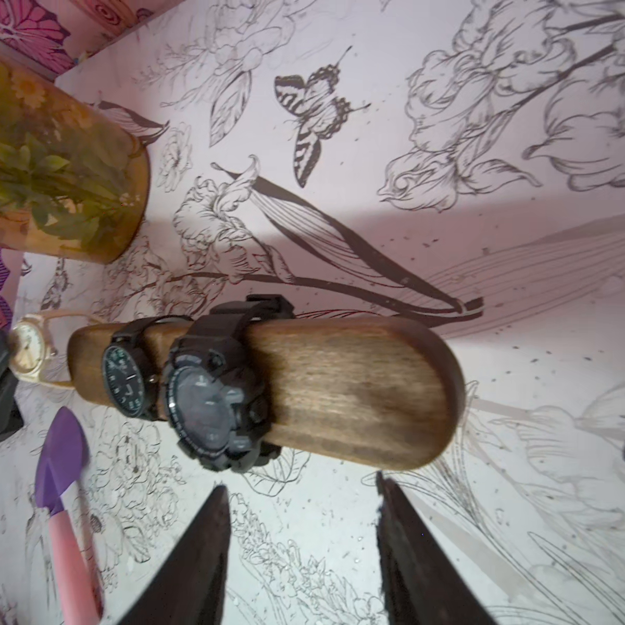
Input: Suppose you skip the chunky black watch located at column 212, row 401 except when it is nearer the camera than the cream-strapped watch located at column 30, row 346. Do you skip the chunky black watch located at column 212, row 401?
A: yes
B: no
Output: B
Input: Which of the cream-strapped watch located at column 30, row 346 or the slim black watch located at column 126, row 377 would a right-to-left scan of the image pass over second?
A: the slim black watch
B: the cream-strapped watch
Output: B
Input: If a depth map placed the cream-strapped watch located at column 30, row 346 at the distance where the chunky black watch located at column 212, row 401 really is, would the mapped distance for the cream-strapped watch located at column 30, row 346 be too high or too low?
A: too low
B: too high
Output: A
Input: Which way would a fan aimed from the cream-strapped watch located at column 30, row 346 at the chunky black watch located at column 212, row 401 push the air, left or right as seen by the camera?
A: right
B: left
Output: A
Input: To push the slim black watch located at column 126, row 377 off the farther of the photo's left and right edges, which side of it do I poke, right or left?
A: left
B: right
Output: A
